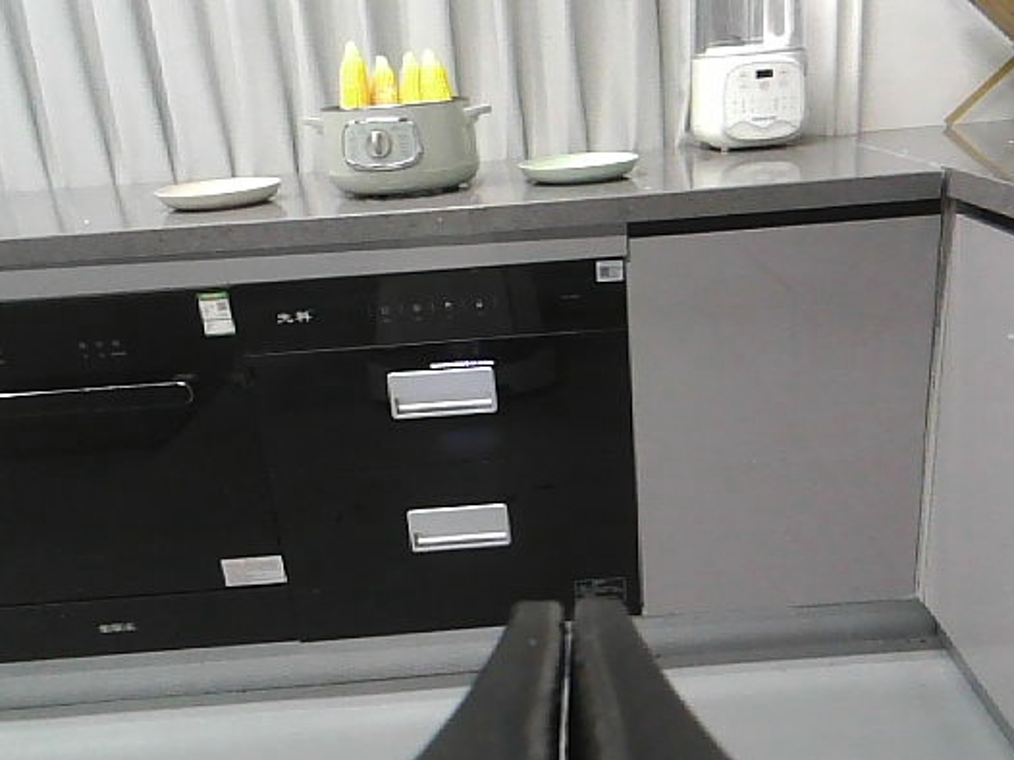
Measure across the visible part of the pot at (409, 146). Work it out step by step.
Physical span ~ 23.4 cm
Opposite edges: (323, 153), (475, 142)
Apparent span = sqrt((475 - 323)**2 + (153 - 142)**2) = 152 px
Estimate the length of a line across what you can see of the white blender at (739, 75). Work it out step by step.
Physical span ~ 20.3 cm
Opposite edges: (693, 75), (804, 75)
Apparent span = 804 - 693 = 111 px
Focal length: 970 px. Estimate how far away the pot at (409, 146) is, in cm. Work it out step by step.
Depth = focal length * physical span / apparent span = 970 * 23.4 / 152 = 149.3 cm
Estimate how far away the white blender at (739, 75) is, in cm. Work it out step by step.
Depth = focal length * physical span / apparent span = 970 * 20.3 / 111 = 177.4 cm
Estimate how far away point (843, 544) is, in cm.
161.6
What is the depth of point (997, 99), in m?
1.930
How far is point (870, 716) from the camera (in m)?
1.535
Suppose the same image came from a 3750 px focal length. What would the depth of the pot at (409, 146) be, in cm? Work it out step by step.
Depth = focal length * physical span / apparent span = 3750 * 23.4 / 152 = 577.3 cm
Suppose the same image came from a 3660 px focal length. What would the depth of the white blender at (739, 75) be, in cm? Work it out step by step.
Depth = focal length * physical span / apparent span = 3660 * 20.3 / 111 = 669.4 cm
